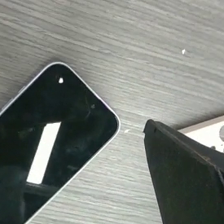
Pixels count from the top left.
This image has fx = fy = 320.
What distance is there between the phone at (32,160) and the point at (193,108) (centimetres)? 12.9 cm
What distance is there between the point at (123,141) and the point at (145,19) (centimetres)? 9.1 cm
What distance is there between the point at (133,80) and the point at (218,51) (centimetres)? 7.0 cm
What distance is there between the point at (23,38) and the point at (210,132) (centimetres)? 16.0 cm
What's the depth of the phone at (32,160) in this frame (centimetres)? 22.3 cm
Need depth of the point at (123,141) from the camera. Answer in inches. 9.8 in
